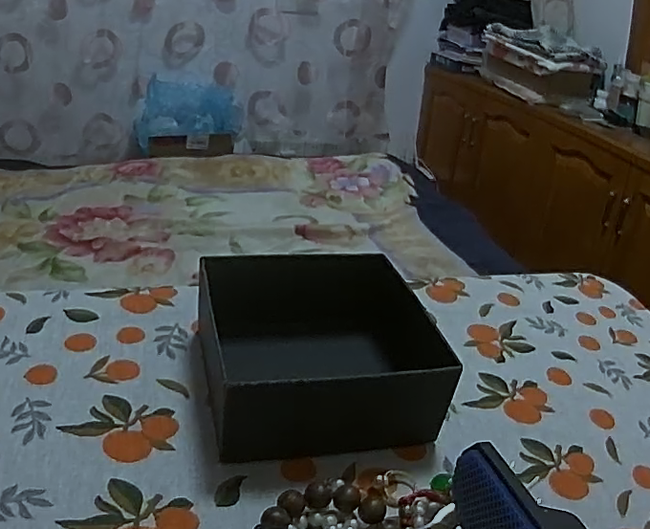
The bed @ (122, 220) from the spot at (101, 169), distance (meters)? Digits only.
0.26
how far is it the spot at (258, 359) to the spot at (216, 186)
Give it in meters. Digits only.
1.08
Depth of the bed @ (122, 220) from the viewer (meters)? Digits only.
1.21
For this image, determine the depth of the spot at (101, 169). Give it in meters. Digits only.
1.39
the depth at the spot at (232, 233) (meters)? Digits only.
1.19
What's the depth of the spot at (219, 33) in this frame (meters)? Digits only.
2.03
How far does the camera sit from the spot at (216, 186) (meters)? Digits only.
1.40
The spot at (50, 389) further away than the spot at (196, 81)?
No.
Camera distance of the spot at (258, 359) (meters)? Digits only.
0.37
